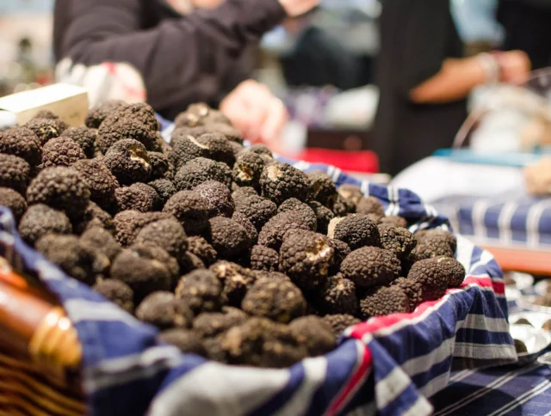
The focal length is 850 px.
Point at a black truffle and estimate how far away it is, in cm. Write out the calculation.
Position in the image: (73, 257)
Edge pixels: (40, 239), (104, 272)
Apparent span = √((104 - 40)² + (272 - 239)²) = 72 px
True span ≈ 4.3 cm
Distance = focal length × true span / apparent span = 850 × 4.3 / 72 = 50.8 cm
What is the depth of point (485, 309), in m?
0.574
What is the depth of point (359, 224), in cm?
57.0
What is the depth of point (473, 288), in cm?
57.1
